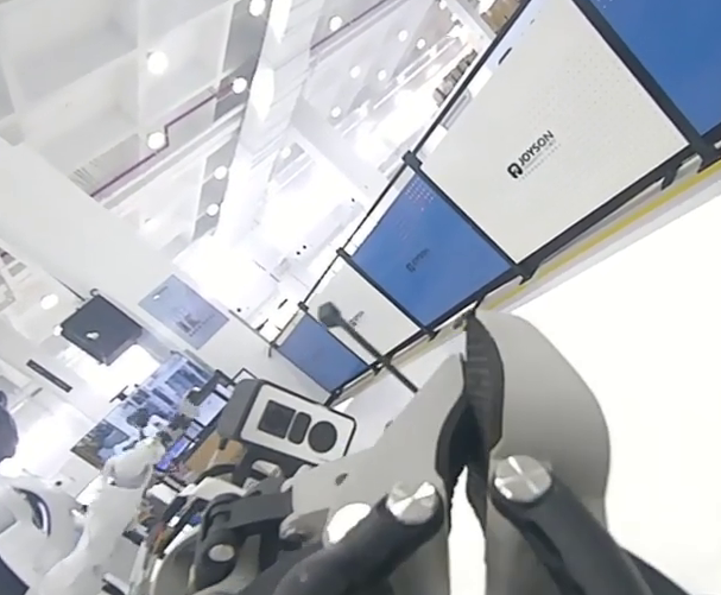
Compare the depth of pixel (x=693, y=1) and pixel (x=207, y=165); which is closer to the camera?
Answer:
pixel (x=693, y=1)
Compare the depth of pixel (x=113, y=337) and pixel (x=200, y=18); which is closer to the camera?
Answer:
pixel (x=113, y=337)
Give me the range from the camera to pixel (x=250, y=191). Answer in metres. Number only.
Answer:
7.47
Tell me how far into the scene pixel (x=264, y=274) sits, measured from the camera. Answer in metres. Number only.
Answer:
7.15
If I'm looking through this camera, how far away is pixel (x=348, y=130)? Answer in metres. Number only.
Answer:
7.32
